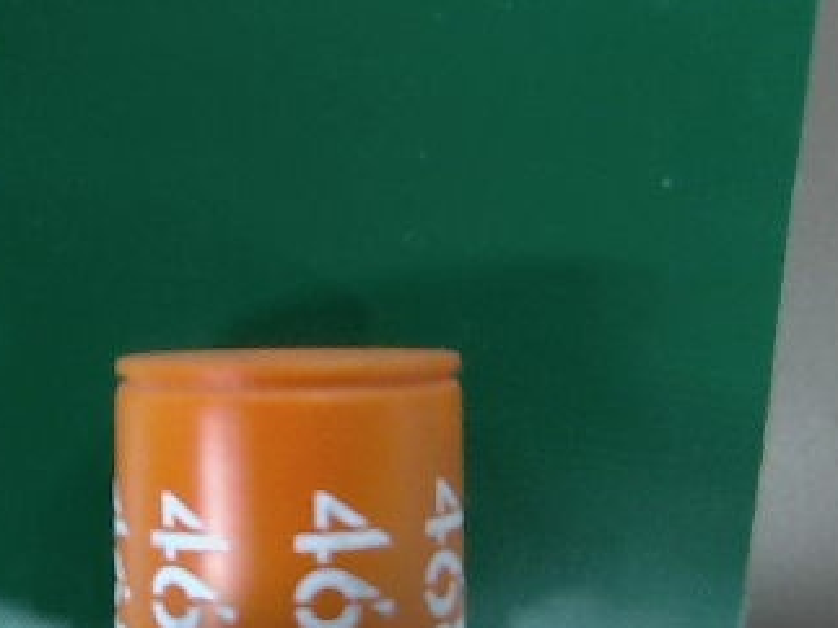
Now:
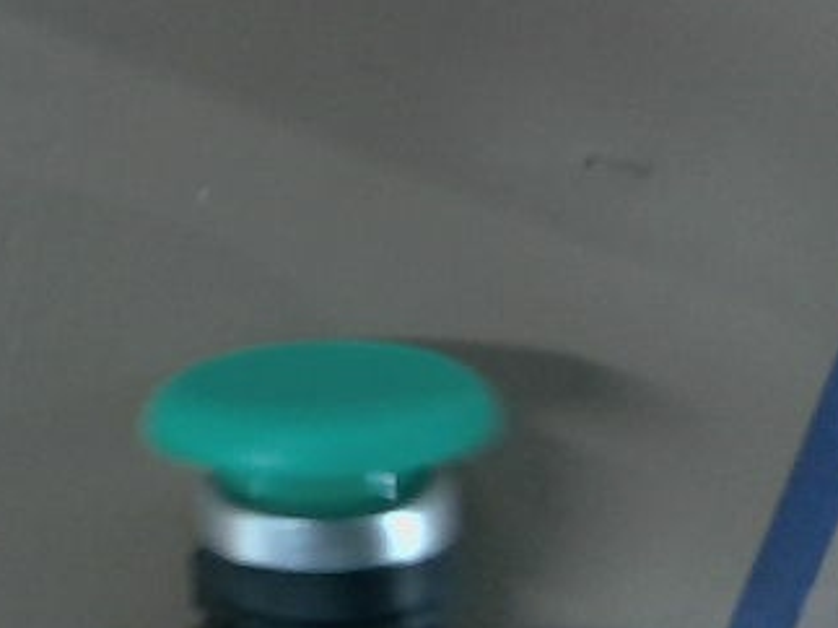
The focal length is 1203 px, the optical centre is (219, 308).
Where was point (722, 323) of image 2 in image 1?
out of view
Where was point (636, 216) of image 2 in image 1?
out of view
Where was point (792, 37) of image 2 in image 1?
out of view
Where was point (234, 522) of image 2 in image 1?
out of view
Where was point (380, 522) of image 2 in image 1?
out of view
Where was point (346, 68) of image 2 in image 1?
out of view
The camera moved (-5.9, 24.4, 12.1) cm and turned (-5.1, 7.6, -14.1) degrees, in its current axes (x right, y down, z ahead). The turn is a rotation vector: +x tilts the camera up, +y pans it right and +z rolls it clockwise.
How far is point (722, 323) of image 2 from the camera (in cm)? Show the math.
Same point in image 1: out of view, so can't triangulate
Estimated depth ≈ 16.7 cm
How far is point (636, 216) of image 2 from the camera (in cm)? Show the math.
Same point in image 1: out of view, so can't triangulate
Estimated depth ≈ 16.4 cm
